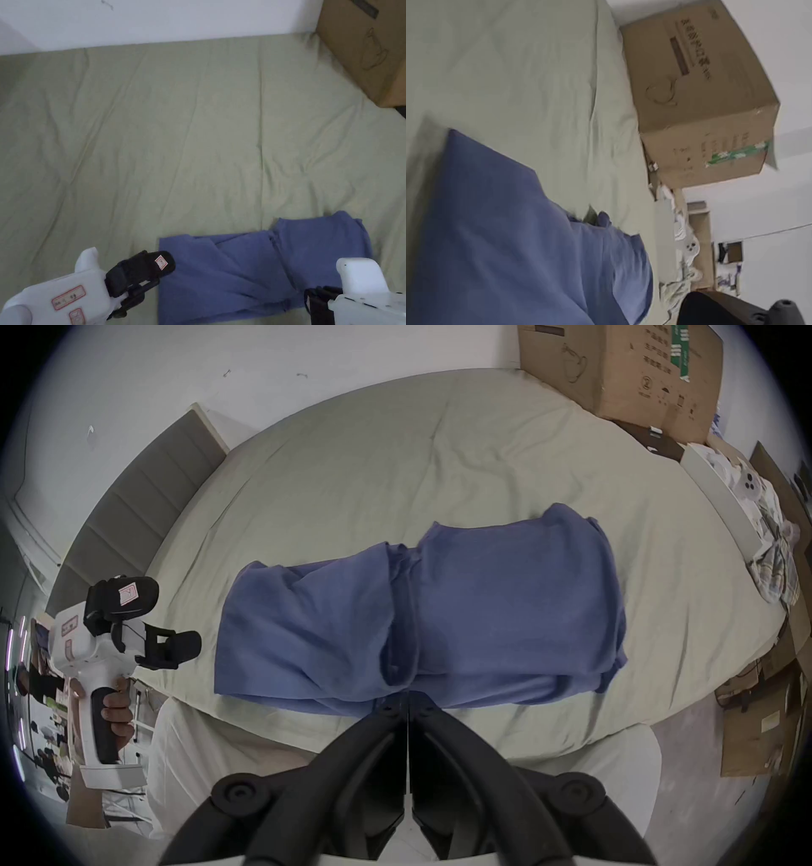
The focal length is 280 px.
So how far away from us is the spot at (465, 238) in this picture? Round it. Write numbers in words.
Fourteen centimetres
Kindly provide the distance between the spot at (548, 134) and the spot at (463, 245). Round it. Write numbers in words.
Eighteen centimetres
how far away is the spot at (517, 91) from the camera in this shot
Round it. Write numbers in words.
Twenty-five centimetres
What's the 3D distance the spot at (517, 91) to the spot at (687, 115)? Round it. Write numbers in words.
Seventy-four centimetres
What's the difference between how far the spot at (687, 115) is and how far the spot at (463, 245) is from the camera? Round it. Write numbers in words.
Seventy-seven centimetres
